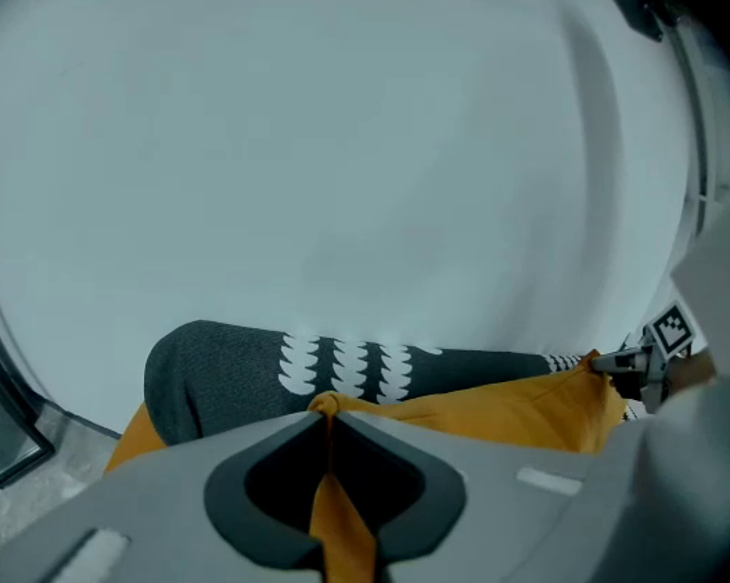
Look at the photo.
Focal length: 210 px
Prompt: Would the surface at (528, 290) be farther from the viewpoint than the surface at (407, 256)? Write 1 for yes and 0 for no.
Response: 1

Prompt: Tell which is farther away: the surface at (194, 140) or the surface at (468, 175).
Response: The surface at (468, 175) is deeper.

Prompt: Say the depth of the surface at (268, 129). Roughly is fine.
Response: It's roughly 173 mm from the lens.

Prompt: Say whether the surface at (491, 200) is located less than 600 mm from the camera that shot this. Write 1 for yes and 0 for no.
Response: 1

